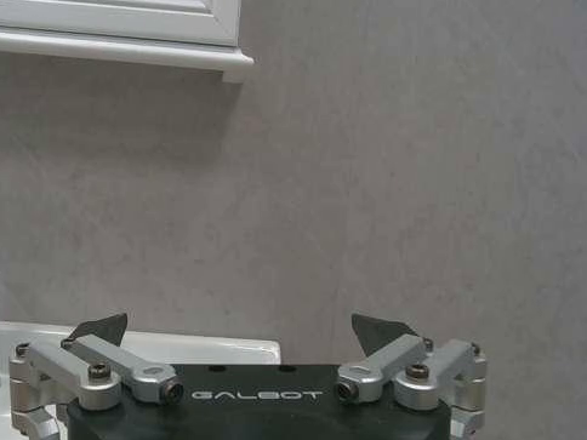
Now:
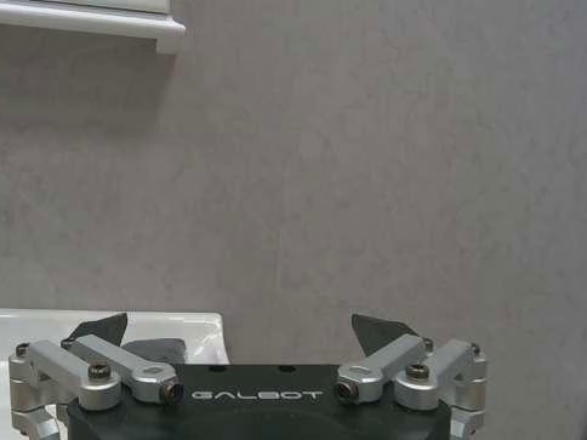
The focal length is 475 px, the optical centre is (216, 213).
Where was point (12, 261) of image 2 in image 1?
[79, 281]
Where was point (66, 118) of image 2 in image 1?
[133, 145]
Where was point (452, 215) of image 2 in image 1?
[528, 248]
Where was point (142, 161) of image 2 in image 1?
[205, 188]
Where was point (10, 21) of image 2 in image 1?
[86, 56]
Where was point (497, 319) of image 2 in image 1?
[579, 362]
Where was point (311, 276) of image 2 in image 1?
[372, 307]
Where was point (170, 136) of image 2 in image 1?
[233, 163]
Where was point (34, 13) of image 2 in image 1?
[109, 49]
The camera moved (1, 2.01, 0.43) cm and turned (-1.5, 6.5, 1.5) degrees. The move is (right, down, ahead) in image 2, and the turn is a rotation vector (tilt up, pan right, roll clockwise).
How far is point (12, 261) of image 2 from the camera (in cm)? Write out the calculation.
Same point in image 1: (79, 281)
Lens distortion: small
Without the rotation = (79, 281) rotated by (1.5, -6.5, -1.5) degrees = (21, 275)
Disparity in y = 275 − 261 = 14 px
Pixels from centre = 275 − 213 = 62 px
Depth = (focal length × move down − pixels from centre × move ahead) ÷ disparity = (475 × 2.01 − 62 × 0.43) ÷ 14 = (954.75 − 26.66) ÷ 14 = 928.09 ÷ 14 = 66.3 cm
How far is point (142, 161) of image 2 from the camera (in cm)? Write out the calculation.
Same point in image 1: (205, 188)
Lens distortion: small
Without the rotation = (205, 188) rotated by (1.5, -6.5, -1.5) degrees = (150, 176)
Disparity in y = 176 − 161 = 15 px
Pixels from centre = 176 − 213 = -37 px
Depth = (focal length × move down − pixels from centre × move ahead) ÷ disparity = (475 × 2.01 − (-37) × 0.43) ÷ 15 = (954.75 − (-15.91)) ÷ 15 = 970.66 ÷ 15 = 64.7 cm
